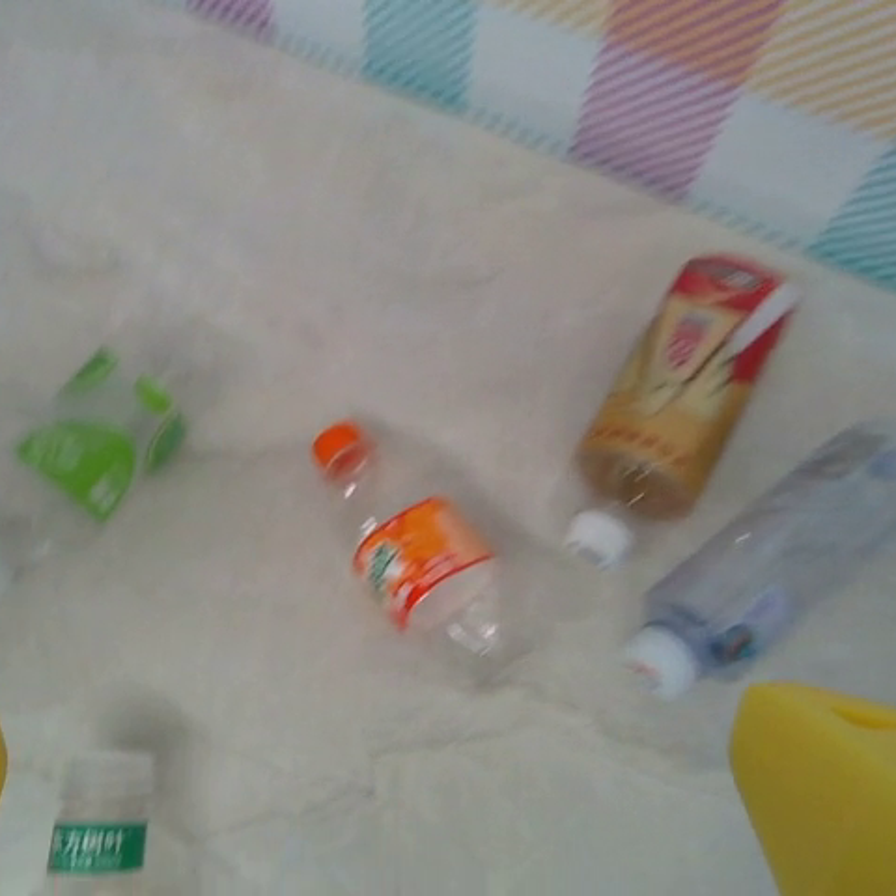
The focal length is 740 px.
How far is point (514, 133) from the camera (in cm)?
53.3
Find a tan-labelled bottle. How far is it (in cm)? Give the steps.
Location: (648, 452)
Edge pixels: (617, 380), (727, 442)
Apparent span = √((727 − 617)² + (442 − 380)²) = 126 px
Real span ≈ 6.2 cm
Distance from the camera = focal length × real span / apparent span = 740 × 6.2 / 126 = 36.4 cm
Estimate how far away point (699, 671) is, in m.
0.333
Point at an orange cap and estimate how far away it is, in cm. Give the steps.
Location: (342, 437)
Edge pixels: (314, 456), (359, 428)
Apparent span = √((359 − 314)² + (456 − 428)²) = 53 px
Real span ≈ 2.8 cm
Distance from the camera = focal length × real span / apparent span = 740 × 2.8 / 53 = 39.1 cm
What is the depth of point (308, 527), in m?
0.408
